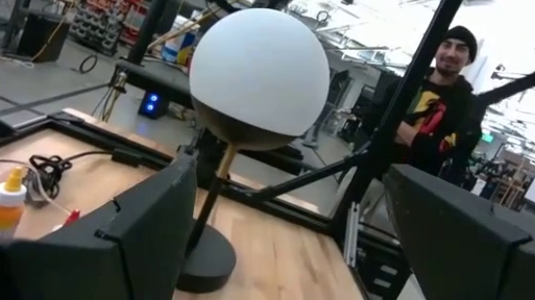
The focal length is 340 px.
Operator: how far ahead along the gripper direction is the orange bottle at [4, 209]
[cm]
Robot: Counting only the direction the gripper points, the orange bottle at [4, 209] is ahead of the jaw tips by 22.2 centimetres.
Operator: The gripper should point straight at the orange bottle at [4, 209]. How far must it move in each in-plane direction? [cm]
Robot: Lining up the fingers on the orange bottle at [4, 209] means moving them 30.4 centimetres left and 17.4 centimetres down.
